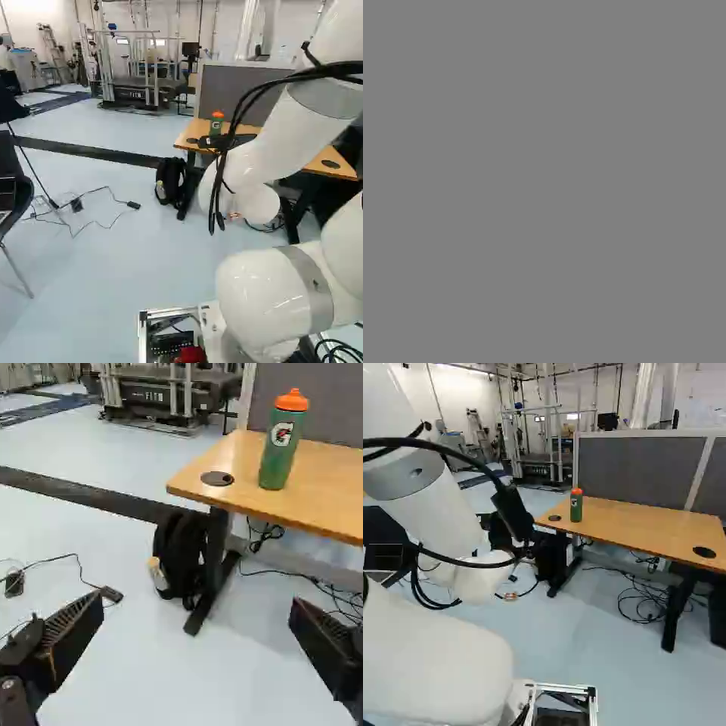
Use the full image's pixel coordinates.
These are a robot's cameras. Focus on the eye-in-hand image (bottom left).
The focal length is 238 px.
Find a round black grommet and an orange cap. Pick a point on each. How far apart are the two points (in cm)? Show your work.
Round black grommet: at (217, 478), depth ≈ 67.2 cm
Orange cap: at (292, 401), depth ≈ 50.1 cm
Gap in the image plane ≈ 18.5 cm
Depth gap = 67.2 - 50.1 = 17.1 cm
Total distance = sqrt(gap in the image plane^2 + depth gap^2) = sqrt(18.5^2 + 17.1^2) = 25.2 cm
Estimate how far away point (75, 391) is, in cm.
513.9
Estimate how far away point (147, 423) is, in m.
3.289
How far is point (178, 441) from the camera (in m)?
2.962
